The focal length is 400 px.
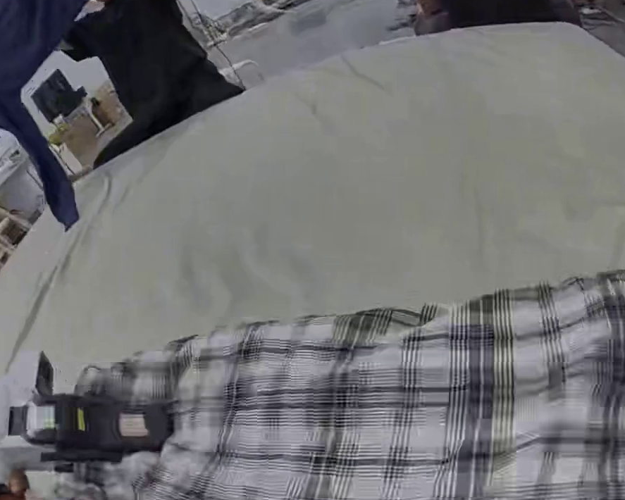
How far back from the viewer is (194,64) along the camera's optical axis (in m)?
1.428

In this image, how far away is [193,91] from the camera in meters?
1.442

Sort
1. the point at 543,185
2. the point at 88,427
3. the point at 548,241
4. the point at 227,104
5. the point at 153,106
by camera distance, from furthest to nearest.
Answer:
the point at 153,106
the point at 227,104
the point at 543,185
the point at 548,241
the point at 88,427

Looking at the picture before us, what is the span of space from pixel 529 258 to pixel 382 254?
13.8cm

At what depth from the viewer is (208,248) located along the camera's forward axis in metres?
0.548

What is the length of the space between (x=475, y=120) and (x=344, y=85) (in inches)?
15.47

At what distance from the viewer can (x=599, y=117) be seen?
45.6cm

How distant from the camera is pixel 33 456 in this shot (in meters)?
0.226

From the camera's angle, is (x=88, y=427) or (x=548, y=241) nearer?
(x=88, y=427)

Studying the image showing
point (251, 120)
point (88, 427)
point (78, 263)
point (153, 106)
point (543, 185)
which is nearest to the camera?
point (88, 427)

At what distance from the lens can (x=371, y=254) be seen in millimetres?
394

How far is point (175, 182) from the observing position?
2.766 ft

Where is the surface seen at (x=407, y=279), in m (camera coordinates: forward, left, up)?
(0.349, -0.084, -0.024)

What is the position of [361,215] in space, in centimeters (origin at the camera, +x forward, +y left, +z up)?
(45.4, -5.4, 4.0)

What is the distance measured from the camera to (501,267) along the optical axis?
0.317 meters

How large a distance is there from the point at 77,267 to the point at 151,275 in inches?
13.18

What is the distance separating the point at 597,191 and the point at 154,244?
24.67 inches

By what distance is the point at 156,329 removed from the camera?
0.458m

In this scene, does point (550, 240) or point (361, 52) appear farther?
point (361, 52)

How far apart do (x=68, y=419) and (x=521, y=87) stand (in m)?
0.734

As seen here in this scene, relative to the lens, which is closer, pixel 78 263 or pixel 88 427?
pixel 88 427

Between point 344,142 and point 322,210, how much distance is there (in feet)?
0.588

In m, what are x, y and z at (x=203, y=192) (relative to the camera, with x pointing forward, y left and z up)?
(0.714, 0.193, 0.109)
